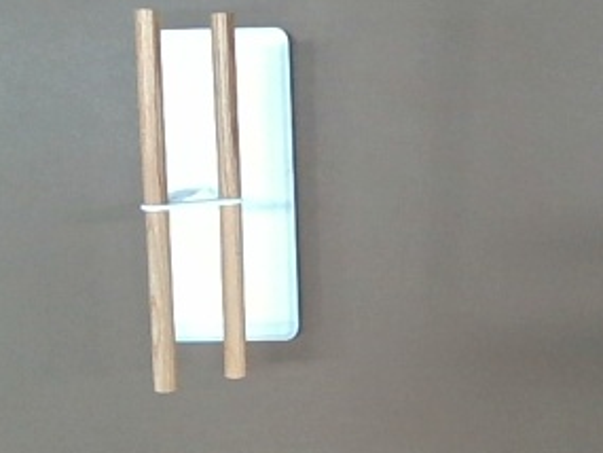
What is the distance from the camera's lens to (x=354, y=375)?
2.149 feet

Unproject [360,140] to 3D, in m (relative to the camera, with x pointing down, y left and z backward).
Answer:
(-0.066, -0.047, -0.637)

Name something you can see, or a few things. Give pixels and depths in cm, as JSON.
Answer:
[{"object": "rack", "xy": [221, 200], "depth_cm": 56.4}]

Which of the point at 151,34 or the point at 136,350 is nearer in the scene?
the point at 151,34

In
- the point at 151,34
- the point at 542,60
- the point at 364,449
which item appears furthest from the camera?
the point at 364,449

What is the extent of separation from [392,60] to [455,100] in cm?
5.8

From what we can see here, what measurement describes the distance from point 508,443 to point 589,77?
0.297 meters

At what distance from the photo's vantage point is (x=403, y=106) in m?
0.631

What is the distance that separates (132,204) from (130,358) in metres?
0.124

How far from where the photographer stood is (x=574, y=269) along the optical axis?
2.057 ft

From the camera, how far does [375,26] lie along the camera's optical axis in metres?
0.628

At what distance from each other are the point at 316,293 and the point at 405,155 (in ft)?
0.423

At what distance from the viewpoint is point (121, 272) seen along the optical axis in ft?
2.194

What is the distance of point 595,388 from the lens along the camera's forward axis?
2.078ft

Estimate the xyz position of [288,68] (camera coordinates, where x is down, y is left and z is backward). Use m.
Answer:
(-0.119, 0.008, -0.630)

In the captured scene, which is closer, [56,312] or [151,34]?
[151,34]

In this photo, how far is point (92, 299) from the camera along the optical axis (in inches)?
26.52

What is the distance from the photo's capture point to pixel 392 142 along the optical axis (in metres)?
0.634
